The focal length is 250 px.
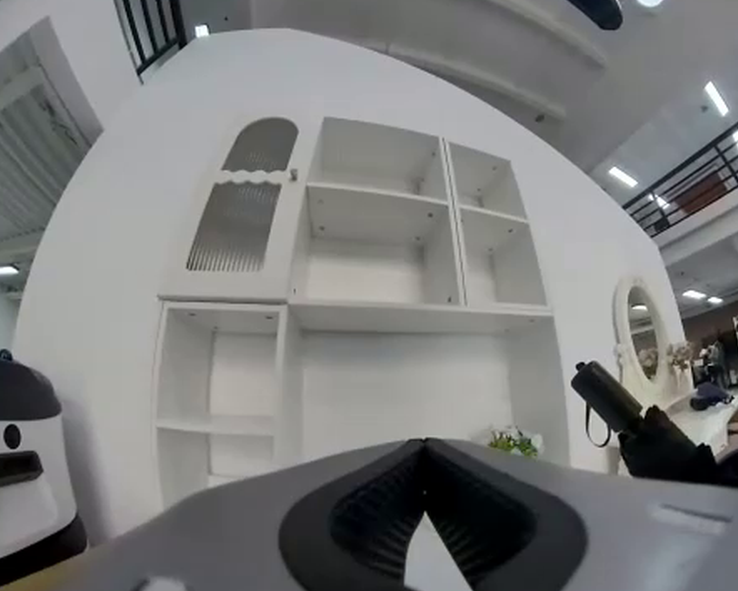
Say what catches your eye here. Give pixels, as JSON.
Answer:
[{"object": "umbrella", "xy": [631, 421]}]

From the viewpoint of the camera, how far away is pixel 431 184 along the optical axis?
0.82 m

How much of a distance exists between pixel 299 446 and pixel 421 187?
0.95 meters

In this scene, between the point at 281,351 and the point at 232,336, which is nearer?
the point at 281,351

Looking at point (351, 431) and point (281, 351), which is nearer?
point (281, 351)

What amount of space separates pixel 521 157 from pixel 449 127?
475mm

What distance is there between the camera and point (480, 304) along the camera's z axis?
57.4 cm

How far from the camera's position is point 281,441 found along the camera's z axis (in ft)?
1.41

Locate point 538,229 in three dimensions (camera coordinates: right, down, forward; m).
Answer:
(0.799, -0.341, 1.029)

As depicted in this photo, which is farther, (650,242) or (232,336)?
(650,242)

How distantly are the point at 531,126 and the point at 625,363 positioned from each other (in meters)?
5.47

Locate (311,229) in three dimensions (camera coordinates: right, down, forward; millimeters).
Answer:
(-183, -207, 803)

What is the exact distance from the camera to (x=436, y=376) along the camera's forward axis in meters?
0.74

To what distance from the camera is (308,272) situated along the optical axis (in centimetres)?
79.9

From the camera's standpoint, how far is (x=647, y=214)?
2.89 meters

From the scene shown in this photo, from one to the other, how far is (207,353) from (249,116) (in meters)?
0.71

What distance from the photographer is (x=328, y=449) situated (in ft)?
2.11

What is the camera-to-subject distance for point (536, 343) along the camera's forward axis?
0.64 m
